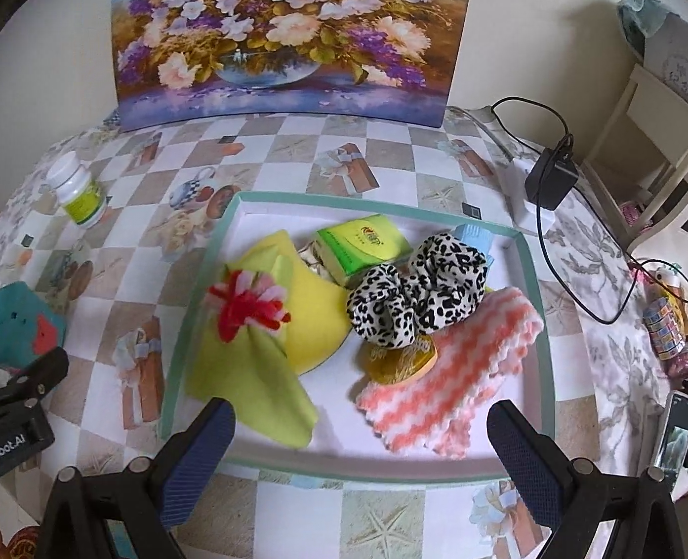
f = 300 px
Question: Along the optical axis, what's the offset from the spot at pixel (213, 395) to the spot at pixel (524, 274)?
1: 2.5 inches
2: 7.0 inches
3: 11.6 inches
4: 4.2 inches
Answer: 1

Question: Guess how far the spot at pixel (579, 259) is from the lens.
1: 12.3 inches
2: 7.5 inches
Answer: 1

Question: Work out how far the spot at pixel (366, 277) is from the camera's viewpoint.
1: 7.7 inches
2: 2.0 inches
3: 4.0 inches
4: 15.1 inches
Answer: 1

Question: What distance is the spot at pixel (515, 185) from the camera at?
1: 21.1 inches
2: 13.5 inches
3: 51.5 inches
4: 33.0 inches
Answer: 2

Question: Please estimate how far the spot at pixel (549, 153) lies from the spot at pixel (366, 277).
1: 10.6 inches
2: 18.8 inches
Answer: 1

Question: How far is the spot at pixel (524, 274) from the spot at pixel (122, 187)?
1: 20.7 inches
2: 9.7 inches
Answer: 1

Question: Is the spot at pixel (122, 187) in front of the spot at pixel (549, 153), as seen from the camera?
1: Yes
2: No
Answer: 2

